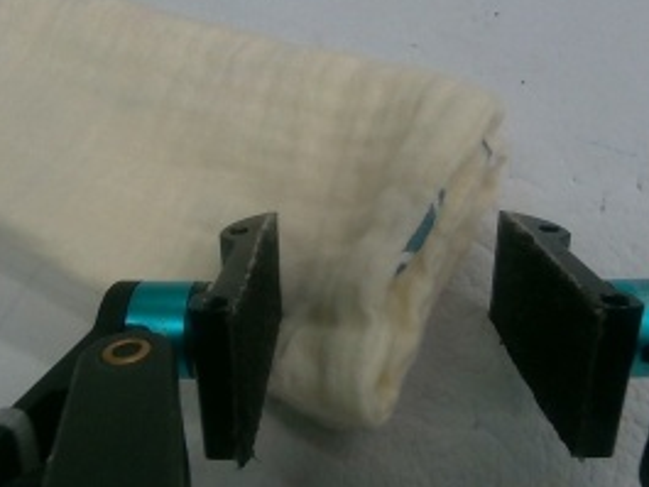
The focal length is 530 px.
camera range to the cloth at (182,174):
9.9 cm
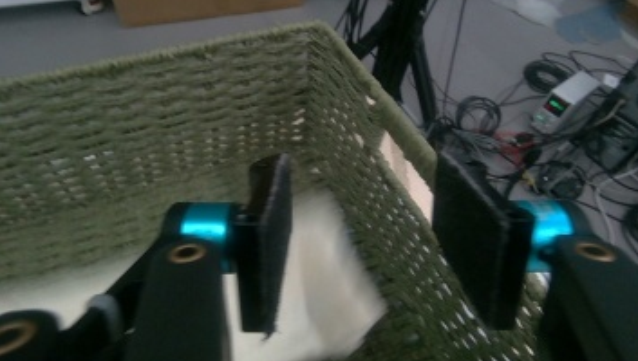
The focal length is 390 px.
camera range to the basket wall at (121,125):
25.2 cm
